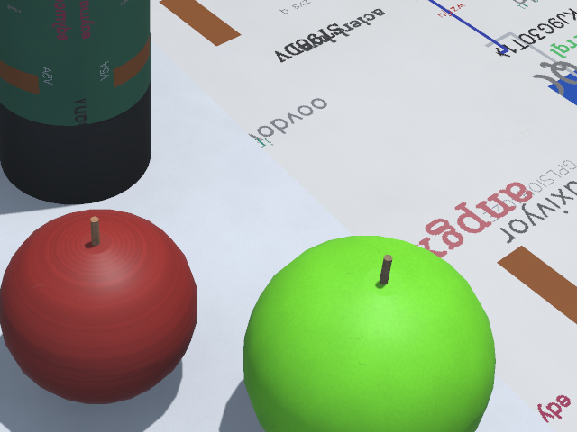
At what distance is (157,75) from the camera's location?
1.690ft

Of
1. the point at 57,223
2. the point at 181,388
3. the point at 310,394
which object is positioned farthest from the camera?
the point at 181,388

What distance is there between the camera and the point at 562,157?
1.630 feet

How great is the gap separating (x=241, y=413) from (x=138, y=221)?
2.88 inches

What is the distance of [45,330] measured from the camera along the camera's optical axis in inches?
13.91

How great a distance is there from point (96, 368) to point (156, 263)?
0.037m

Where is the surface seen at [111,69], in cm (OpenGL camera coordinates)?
(-6.2, 5.2, -41.6)

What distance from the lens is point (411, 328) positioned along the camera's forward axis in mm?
333

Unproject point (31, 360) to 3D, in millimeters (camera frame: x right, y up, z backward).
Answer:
(-78, -44, -360)

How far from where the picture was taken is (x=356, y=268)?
345 mm

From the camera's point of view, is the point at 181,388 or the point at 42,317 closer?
the point at 42,317

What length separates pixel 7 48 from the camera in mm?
408

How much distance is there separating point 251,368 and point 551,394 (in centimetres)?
11.7

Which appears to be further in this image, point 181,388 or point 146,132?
point 146,132

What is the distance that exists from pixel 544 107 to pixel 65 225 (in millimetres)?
242

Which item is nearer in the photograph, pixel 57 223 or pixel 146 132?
pixel 57 223

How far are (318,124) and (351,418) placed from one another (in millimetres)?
195

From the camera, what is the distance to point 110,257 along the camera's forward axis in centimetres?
35.8

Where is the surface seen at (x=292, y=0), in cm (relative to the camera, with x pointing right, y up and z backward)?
(0.2, 10.3, -56.4)

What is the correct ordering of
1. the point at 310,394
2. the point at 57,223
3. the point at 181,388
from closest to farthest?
1. the point at 310,394
2. the point at 57,223
3. the point at 181,388

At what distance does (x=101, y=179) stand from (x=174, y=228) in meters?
0.033

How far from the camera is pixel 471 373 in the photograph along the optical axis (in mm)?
340

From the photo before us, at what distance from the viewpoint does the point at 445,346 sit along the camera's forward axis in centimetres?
33.5
